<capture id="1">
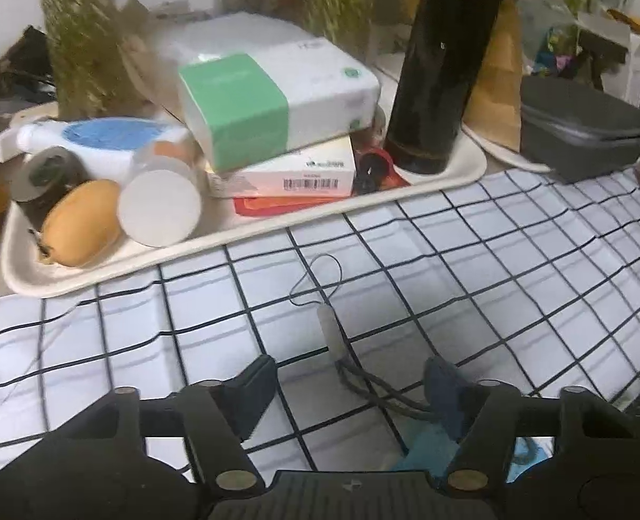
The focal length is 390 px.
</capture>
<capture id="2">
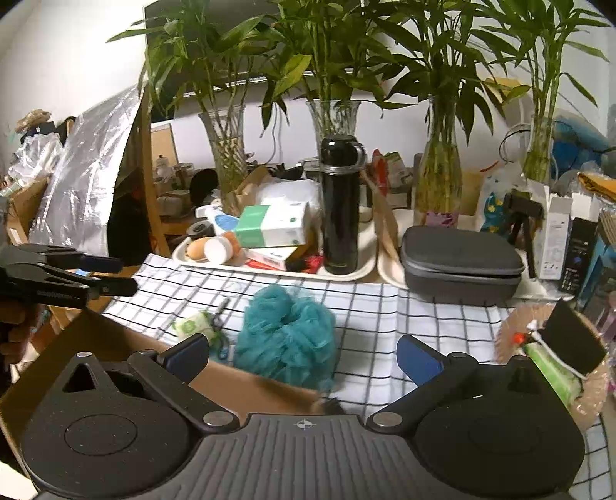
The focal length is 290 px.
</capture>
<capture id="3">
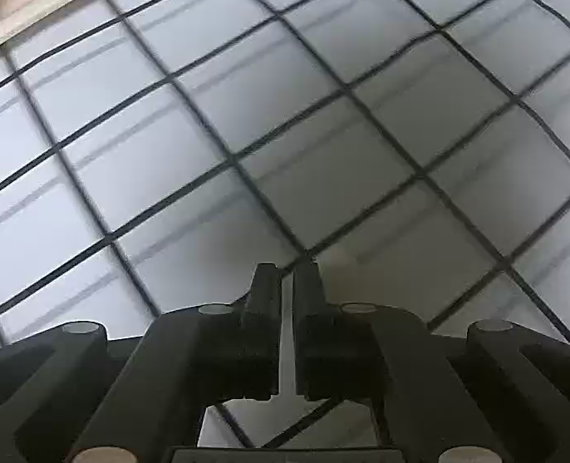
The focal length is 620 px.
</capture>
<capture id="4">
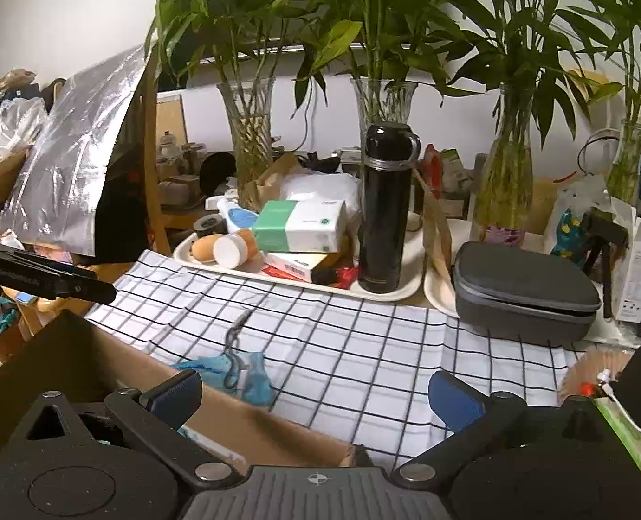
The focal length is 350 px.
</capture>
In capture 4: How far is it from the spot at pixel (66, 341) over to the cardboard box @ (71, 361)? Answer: 1.9 cm
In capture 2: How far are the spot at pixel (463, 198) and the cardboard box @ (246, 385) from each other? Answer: 71.6 cm
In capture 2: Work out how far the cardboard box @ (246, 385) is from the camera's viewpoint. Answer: 17.4 cm
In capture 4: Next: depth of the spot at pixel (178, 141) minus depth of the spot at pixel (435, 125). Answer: 34.5 cm
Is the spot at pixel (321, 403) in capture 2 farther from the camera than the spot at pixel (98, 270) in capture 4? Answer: nope
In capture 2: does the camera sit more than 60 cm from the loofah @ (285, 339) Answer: nope
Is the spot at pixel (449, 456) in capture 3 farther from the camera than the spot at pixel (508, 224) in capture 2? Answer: nope
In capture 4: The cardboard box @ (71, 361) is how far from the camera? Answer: 23.6 cm
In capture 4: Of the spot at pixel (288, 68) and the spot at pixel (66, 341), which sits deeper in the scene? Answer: the spot at pixel (288, 68)
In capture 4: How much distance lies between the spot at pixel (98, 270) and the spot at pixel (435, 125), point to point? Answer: 97.5 cm
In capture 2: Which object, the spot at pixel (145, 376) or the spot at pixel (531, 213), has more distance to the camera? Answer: the spot at pixel (531, 213)
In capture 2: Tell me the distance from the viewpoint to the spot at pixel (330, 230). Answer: 48.0 cm
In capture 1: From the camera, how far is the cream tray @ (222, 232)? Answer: 25.0 cm
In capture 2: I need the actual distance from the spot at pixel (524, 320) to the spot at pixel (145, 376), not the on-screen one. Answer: 48.4 cm
